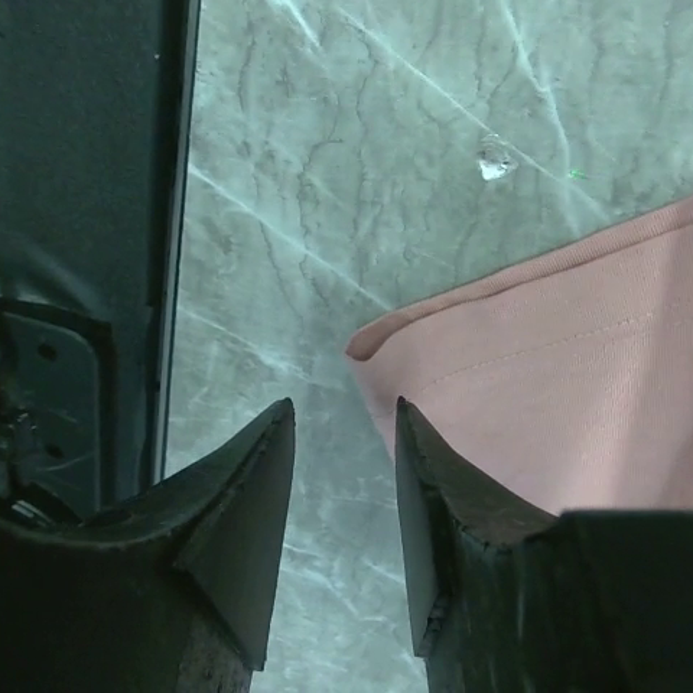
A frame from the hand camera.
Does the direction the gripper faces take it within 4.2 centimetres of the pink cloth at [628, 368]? No.
